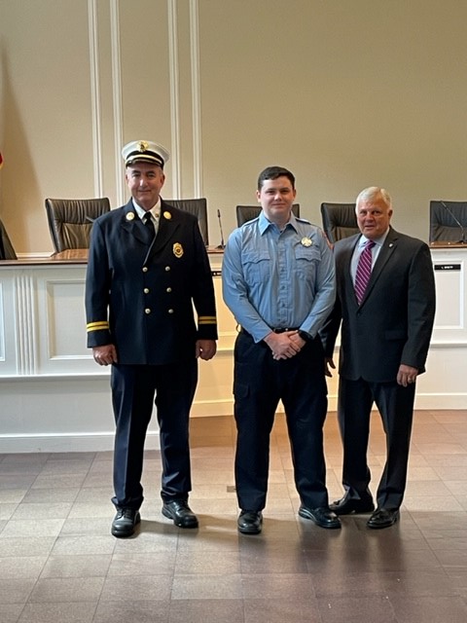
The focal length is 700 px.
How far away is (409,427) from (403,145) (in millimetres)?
5361

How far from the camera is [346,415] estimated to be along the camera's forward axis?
297cm

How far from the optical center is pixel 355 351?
2.87 meters

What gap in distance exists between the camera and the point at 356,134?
7.55 m

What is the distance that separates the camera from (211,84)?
24.2 feet

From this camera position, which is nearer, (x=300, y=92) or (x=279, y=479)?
(x=279, y=479)

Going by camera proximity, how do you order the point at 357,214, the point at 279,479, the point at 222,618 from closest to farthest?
the point at 222,618 < the point at 357,214 < the point at 279,479

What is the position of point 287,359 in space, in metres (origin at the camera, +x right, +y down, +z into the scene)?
(0.21, 0.19, 2.77)

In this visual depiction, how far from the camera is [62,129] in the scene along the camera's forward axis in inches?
289

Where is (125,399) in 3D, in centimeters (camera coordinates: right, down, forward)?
(-44, 36, 286)

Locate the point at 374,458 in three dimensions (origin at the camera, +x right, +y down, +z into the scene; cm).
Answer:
(77, 80, 381)

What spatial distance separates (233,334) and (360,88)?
13.1 ft

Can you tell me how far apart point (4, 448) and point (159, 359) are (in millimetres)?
1614

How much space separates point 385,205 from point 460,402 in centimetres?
239

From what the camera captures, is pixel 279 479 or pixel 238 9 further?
pixel 238 9

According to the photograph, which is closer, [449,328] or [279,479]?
[279,479]

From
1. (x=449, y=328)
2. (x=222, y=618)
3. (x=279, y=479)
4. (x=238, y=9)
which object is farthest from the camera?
(x=238, y=9)

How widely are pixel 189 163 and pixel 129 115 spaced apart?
0.79m

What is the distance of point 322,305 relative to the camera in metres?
2.75

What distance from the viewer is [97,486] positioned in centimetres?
343

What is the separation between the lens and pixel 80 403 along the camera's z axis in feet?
12.9

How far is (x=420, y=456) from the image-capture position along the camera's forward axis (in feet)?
12.6

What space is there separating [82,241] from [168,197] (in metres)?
1.66
